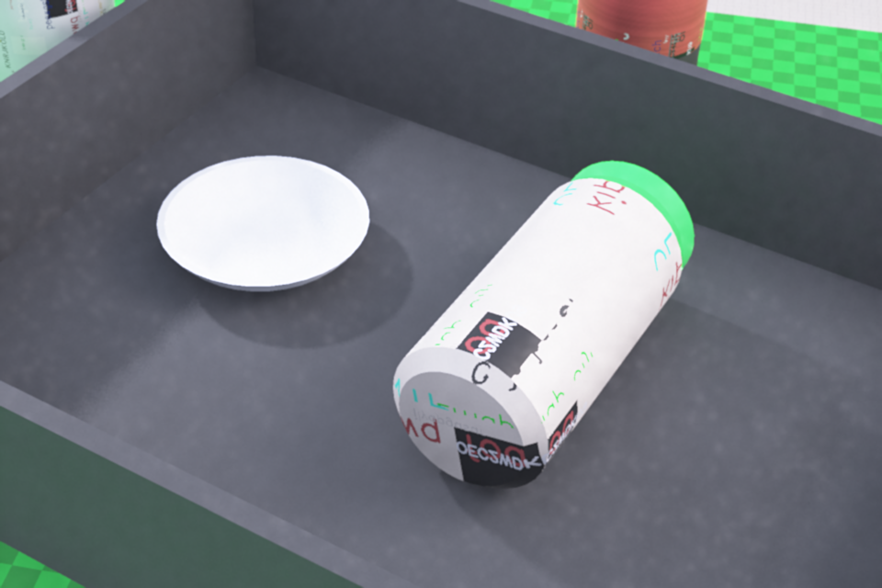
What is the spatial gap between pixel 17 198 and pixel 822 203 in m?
0.33

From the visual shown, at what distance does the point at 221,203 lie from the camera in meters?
0.65

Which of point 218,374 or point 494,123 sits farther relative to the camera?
point 494,123

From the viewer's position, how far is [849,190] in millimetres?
605

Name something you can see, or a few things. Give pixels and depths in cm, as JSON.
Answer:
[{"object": "bowl", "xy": [263, 222], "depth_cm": 64.1}]

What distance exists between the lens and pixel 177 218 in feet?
2.06

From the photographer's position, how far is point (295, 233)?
2.086ft

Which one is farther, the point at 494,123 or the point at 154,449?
the point at 494,123

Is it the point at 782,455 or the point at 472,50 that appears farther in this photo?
the point at 472,50

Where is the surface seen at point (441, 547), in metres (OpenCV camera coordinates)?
(0.000, 0.087, 0.514)

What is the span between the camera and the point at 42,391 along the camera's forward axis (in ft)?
1.85

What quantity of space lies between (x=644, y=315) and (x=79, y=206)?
0.846 feet

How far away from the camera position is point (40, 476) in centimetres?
47.2

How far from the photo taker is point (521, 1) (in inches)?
31.65

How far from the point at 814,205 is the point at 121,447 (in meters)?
0.32

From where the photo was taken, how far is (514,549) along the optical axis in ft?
1.69

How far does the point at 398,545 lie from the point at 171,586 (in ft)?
0.28

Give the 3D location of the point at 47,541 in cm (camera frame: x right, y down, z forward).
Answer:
(-13.1, 8.2, 49.5)
